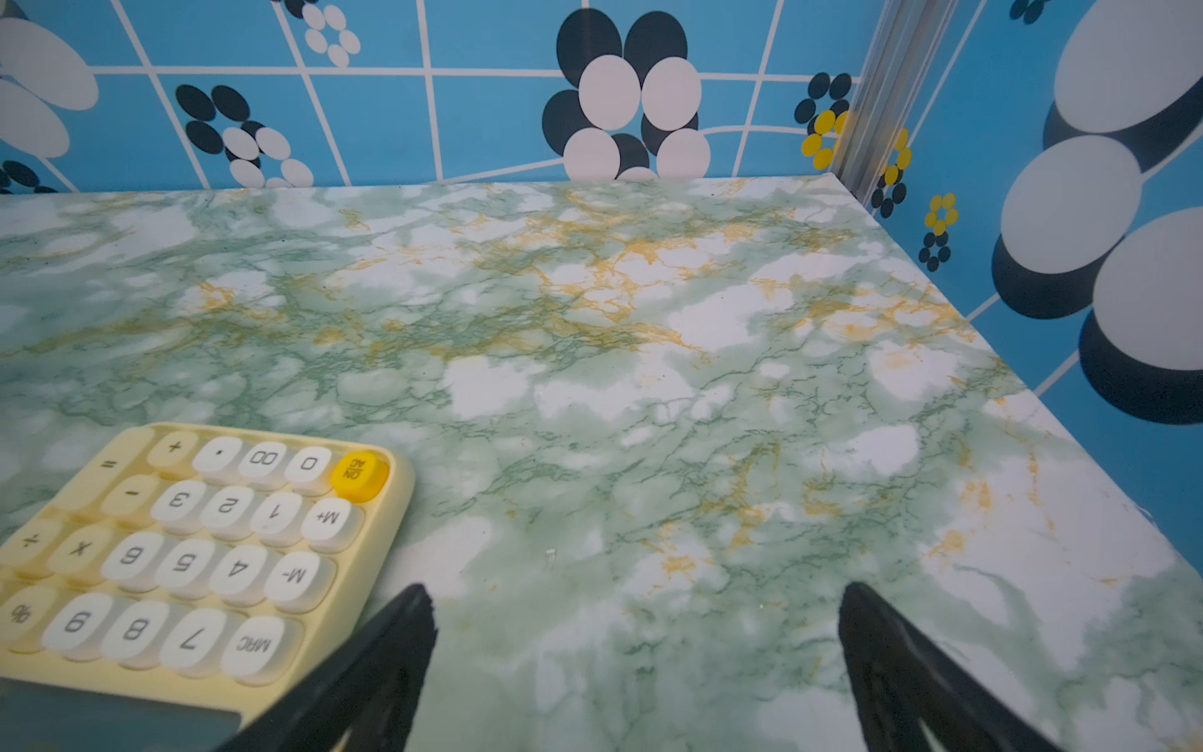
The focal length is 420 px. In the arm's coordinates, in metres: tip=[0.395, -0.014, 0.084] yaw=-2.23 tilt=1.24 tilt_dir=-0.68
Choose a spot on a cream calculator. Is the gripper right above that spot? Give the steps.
Cream calculator: at (190, 573)
Where the gripper would land: (610, 674)
Error right in the image ≈ -0.139 m
Error up in the image ≈ 0.023 m
Image right, in the arm's axes = (cos(yaw), sin(yaw)) = (cos(-2.23), sin(-2.23)) = (-0.612, -0.790)
Image up, in the arm's axes = (-sin(yaw), cos(yaw)) = (0.790, -0.612)
Move = error right · image right + error up · image up = -0.139 · (-0.612, -0.790) + 0.023 · (0.790, -0.612) = (0.103, 0.096) m
Goal = tip + move = (0.395, -0.014) + (0.103, 0.096) = (0.498, 0.082) m
Distance to move = √(0.103² + 0.096²) = 0.141 m
Lined up (within 0.02 m)? 0.141 ≥ 0.02, so no
